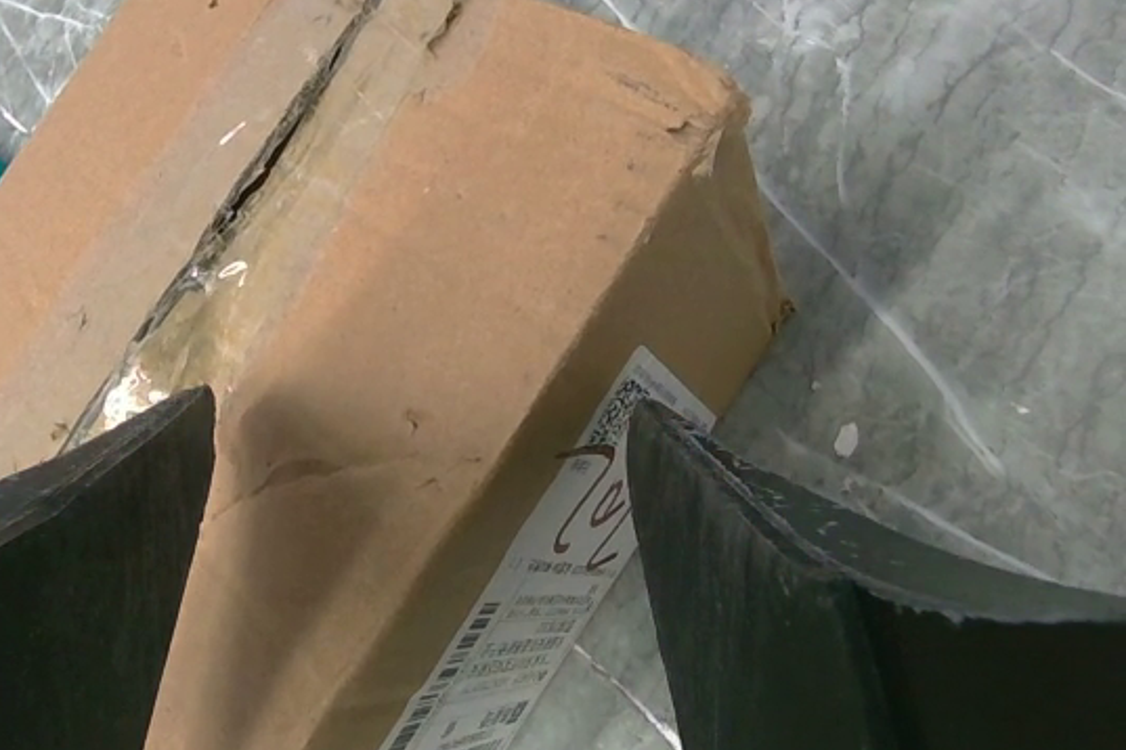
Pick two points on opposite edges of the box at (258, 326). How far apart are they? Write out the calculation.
Physical span: about 18.0 cm
Opposite edges: (17, 161), (614, 569)
Span in pixels = sqrt((614 - 17)^2 + (569 - 161)^2) = 723 px
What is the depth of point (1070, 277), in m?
0.193
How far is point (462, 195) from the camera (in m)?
0.146
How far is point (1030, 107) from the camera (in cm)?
20.8
